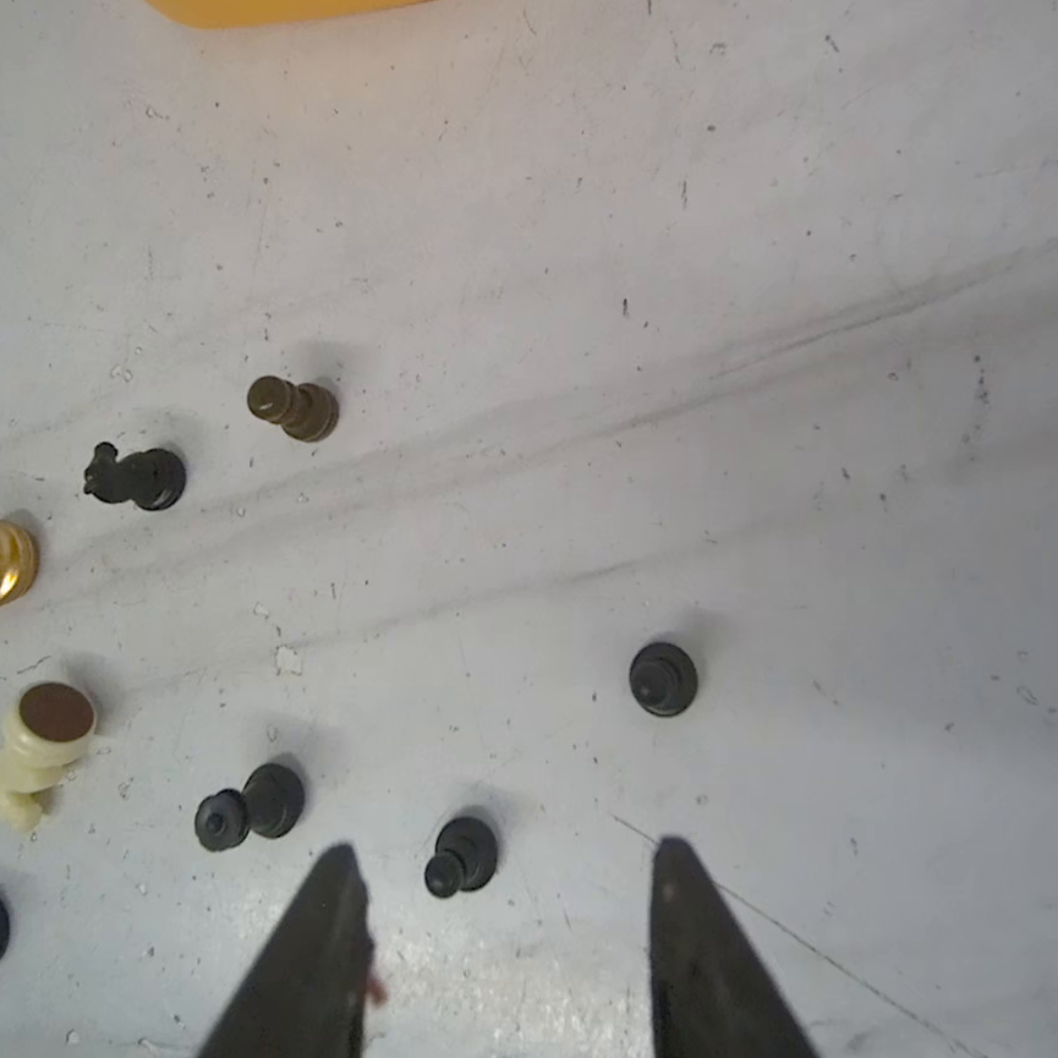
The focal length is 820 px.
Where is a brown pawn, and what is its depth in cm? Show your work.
Position in the image: (301, 409)
Opposite edges: (247, 401), (336, 417)
Size in pixels = √((336 - 247)² + (417 - 401)²) = 90 px
Actual size ≈ 2.6 cm
Depth = focal length · actual size / size in pixels = 820 · 2.6 / 90 = 23.7 cm
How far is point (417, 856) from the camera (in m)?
0.207
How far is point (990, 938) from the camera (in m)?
0.168
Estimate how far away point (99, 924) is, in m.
0.232
